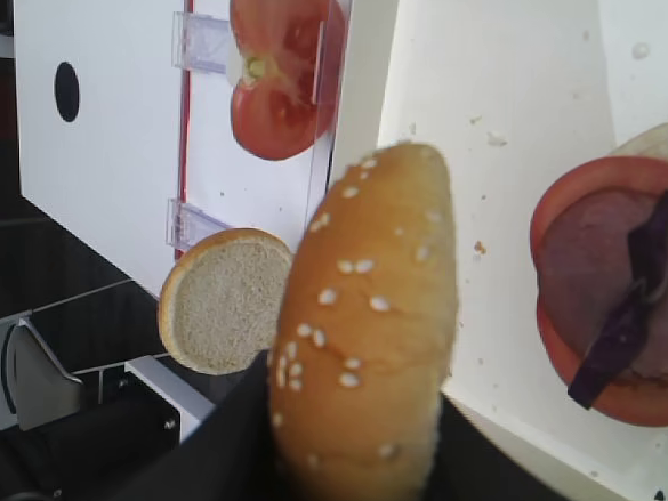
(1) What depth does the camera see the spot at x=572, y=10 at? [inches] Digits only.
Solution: 8.5
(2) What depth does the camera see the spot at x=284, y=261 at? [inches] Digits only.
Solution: 13.0
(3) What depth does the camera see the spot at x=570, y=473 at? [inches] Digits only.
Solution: 9.6
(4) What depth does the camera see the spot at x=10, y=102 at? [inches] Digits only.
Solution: 59.7
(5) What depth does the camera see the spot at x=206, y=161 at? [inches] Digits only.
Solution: 16.2
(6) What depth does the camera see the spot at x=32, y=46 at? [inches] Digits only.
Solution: 23.9
